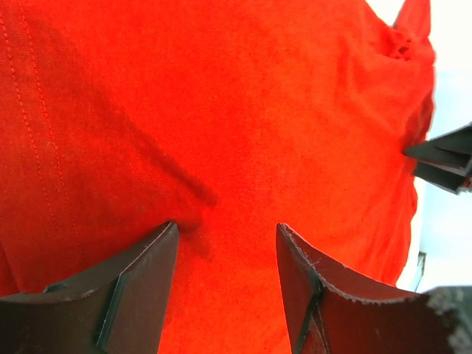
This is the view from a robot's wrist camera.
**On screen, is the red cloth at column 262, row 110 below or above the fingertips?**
Above.

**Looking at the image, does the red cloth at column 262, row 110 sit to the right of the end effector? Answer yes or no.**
Yes.

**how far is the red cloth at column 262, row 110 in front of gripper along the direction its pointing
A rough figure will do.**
3 in.

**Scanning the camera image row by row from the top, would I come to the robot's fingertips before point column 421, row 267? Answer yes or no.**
Yes.

